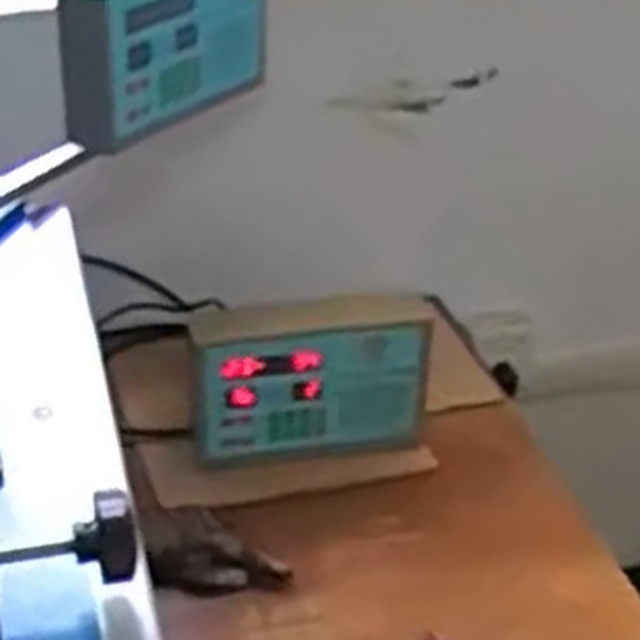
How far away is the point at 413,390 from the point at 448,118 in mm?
343

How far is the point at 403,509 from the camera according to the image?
123.9 centimetres

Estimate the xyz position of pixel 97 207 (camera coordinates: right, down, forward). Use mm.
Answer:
(-237, -120, 1401)

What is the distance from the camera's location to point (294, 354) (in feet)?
4.102

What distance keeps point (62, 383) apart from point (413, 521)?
376mm

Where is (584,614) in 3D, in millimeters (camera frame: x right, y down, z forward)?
(227, 254, 1151)

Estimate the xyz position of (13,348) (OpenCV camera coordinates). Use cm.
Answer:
(-24.6, 2.3, 104.8)

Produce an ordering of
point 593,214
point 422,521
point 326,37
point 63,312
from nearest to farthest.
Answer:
point 63,312 < point 422,521 < point 326,37 < point 593,214

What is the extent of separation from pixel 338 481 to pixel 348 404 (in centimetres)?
7.4

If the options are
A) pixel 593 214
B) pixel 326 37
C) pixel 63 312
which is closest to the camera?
pixel 63 312

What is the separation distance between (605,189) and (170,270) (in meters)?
0.502

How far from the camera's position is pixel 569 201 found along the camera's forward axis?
1537 millimetres

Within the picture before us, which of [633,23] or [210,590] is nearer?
[210,590]

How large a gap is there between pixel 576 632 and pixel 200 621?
1.046 feet

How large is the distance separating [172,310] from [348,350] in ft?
0.718

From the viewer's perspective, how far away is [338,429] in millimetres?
1280

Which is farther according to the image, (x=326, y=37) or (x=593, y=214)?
(x=593, y=214)

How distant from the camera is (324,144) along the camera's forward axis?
1.446 m

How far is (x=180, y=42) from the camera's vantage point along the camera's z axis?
121.1 cm

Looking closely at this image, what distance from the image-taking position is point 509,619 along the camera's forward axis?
113.7cm

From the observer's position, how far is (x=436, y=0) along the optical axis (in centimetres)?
142.2

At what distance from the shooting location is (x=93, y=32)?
1.144 m

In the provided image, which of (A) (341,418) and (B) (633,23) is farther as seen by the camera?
(B) (633,23)
